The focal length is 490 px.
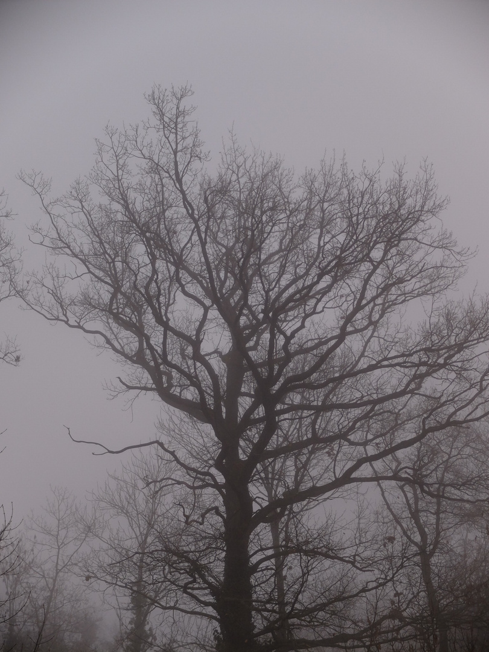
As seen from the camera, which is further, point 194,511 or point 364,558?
point 194,511

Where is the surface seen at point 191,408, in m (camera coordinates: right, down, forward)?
(-1.07, 1.65, 9.84)

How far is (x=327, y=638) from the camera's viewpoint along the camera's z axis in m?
7.61

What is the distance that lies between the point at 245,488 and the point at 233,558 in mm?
1143

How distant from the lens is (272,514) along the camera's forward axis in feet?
29.5

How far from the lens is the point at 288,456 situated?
986 centimetres

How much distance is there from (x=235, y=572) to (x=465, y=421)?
14.8ft

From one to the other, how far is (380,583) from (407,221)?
5.74 meters

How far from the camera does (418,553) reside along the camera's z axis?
7.12 metres

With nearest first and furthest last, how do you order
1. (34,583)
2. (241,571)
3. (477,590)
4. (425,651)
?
(425,651) → (477,590) → (241,571) → (34,583)

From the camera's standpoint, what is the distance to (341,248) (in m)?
7.93

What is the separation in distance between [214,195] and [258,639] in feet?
25.3

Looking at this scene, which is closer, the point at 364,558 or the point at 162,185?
the point at 364,558

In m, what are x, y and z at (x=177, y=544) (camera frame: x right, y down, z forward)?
(-1.11, 3.64, 8.16)

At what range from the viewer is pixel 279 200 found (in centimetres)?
902

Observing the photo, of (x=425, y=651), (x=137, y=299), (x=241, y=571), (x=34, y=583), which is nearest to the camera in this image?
(x=425, y=651)

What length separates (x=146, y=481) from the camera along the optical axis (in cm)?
844

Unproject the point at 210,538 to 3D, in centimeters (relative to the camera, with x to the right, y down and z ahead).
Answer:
(-56, 349, 807)

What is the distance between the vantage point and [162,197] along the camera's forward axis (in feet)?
30.2

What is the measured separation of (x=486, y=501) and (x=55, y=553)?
24844 millimetres

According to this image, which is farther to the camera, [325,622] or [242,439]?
[242,439]

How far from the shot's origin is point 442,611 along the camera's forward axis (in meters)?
6.94

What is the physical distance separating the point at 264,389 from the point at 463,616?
430 centimetres
